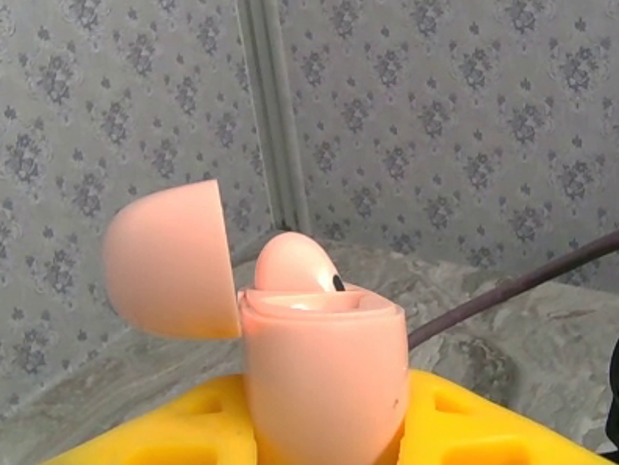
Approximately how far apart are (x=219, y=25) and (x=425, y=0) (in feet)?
0.90

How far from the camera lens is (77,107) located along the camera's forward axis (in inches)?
25.40

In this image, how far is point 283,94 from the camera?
0.89 metres

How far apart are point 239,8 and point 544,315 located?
1.820ft

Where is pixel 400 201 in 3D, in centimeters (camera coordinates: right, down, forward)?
(12.9, -4.5, 87.0)

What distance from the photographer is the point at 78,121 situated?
2.133 feet

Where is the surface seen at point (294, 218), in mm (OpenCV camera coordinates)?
(-24, -24, 980)

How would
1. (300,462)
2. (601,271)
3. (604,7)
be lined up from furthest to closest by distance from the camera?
(601,271) → (604,7) → (300,462)

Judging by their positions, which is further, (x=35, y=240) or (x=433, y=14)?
(x=433, y=14)

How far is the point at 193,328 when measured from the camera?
0.278ft

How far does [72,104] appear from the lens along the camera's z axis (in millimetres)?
641

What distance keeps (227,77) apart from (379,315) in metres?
0.80

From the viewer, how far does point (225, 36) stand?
2.689ft

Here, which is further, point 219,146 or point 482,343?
point 219,146

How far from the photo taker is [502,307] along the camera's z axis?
2.206 ft

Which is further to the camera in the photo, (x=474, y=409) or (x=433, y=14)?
(x=433, y=14)

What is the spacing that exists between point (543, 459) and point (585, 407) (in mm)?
520

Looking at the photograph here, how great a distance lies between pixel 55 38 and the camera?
60.9 centimetres

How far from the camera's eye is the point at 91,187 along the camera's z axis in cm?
67.9

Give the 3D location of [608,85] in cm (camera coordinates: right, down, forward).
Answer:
(32.4, -15.9, 65.3)

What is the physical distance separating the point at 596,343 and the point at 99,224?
1.762ft

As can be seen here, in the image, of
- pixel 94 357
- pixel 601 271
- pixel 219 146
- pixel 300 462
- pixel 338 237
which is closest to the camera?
pixel 300 462

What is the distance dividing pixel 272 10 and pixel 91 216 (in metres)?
0.39
